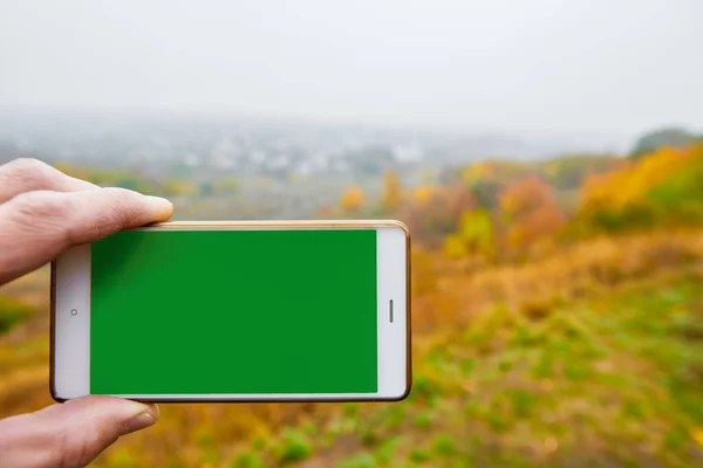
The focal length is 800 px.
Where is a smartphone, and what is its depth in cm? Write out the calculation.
Location: (237, 312)
Edge pixels: (54, 319), (409, 305)
Size in pixels = √((409 − 54)² + (319 − 305)²) = 355 px
Physical size ≈ 14.3 cm
Depth = focal length × physical size / size in pixels = 800 × 14.3 / 355 = 32.2 cm
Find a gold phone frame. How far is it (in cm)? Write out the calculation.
Location: (292, 227)
Edge pixels: (53, 315), (408, 280)
Size in pixels = √((408 − 53)² + (315 − 280)²) = 357 px
Physical size ≈ 14.2 cm
Depth = focal length × physical size / size in pixels = 800 × 14.2 / 357 = 31.8 cm
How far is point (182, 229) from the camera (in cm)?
31.6
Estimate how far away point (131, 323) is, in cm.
31.4
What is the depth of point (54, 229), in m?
0.276
